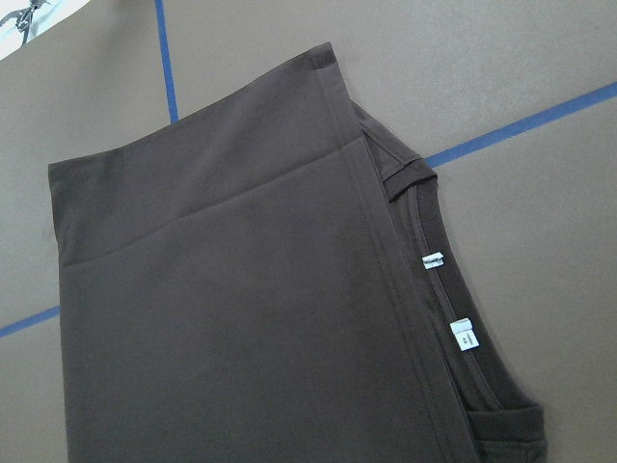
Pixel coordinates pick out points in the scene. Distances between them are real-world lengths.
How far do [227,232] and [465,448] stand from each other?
0.25 meters

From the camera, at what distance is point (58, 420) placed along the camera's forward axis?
16.06 inches

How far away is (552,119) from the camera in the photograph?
31.8cm

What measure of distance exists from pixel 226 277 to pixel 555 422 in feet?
0.85

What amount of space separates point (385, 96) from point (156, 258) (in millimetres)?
253

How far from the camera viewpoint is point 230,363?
0.36 meters

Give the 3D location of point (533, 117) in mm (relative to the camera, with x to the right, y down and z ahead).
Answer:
(163, -82, 324)

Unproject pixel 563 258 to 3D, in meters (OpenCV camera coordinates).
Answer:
(0.165, 0.019, 0.290)

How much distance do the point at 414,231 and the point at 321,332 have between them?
0.10 meters

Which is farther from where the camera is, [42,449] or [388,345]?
[42,449]

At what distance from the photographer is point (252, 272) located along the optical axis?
0.37m

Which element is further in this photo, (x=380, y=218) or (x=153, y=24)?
(x=153, y=24)

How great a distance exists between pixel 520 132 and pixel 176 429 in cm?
34.9

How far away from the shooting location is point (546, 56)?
13.14 inches

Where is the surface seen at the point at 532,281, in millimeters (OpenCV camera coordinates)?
(146, 34, 293)

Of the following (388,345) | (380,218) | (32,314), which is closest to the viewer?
(388,345)

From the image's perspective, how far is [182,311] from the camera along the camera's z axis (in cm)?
38.9

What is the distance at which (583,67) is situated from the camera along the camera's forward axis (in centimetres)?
32.1

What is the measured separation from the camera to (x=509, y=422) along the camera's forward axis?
27.2 cm

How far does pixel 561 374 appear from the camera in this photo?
0.893 ft

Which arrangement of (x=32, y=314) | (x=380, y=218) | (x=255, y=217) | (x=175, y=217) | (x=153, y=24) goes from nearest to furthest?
(x=380, y=218)
(x=255, y=217)
(x=175, y=217)
(x=32, y=314)
(x=153, y=24)

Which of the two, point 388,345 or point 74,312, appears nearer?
point 388,345

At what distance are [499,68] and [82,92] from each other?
46.4 cm
